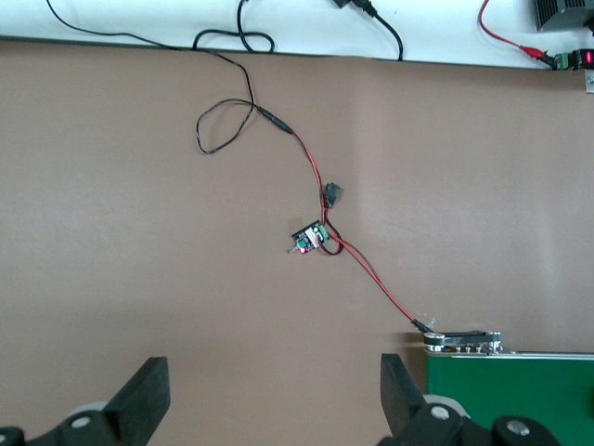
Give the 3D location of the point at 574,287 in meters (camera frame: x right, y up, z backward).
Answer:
(0.441, -0.097, -0.572)

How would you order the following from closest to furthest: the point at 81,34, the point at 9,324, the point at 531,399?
the point at 531,399 → the point at 9,324 → the point at 81,34

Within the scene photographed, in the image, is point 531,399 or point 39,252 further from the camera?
point 39,252

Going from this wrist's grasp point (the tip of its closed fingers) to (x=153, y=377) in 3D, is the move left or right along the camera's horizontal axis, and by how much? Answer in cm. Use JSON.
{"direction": "left", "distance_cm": 4.5}

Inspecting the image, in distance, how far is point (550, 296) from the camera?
56.9 cm

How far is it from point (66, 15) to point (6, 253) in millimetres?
390

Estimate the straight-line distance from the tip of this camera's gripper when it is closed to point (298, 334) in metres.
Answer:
0.40

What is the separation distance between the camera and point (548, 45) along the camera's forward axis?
0.60 metres

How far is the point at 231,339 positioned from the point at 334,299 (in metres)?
0.17

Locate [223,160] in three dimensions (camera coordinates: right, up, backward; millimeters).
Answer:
(-122, 106, -570)

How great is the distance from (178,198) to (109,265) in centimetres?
14.6

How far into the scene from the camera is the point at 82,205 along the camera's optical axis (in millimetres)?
555

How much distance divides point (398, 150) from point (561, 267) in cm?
32.2

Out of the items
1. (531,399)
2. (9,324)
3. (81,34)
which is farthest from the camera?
(81,34)

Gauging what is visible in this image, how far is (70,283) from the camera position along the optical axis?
545 millimetres

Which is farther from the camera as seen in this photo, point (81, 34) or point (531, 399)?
point (81, 34)

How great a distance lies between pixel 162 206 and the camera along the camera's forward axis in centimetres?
56.0

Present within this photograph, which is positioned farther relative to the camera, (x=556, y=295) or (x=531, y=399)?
(x=556, y=295)

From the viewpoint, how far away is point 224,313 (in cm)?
55.0

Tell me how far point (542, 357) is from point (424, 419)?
513mm

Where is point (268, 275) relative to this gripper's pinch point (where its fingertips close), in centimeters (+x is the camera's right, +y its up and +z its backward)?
(-3.8, -1.3, -39.3)

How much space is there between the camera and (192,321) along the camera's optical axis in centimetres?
54.8

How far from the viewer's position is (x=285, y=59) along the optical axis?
587 millimetres

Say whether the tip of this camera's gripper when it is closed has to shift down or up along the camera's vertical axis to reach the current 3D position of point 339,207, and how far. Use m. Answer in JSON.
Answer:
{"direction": "up", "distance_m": 0.093}

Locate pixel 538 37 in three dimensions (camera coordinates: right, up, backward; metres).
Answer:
(0.405, 0.321, -0.604)

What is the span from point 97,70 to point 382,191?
0.50 meters

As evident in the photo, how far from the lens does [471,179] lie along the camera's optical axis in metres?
0.58
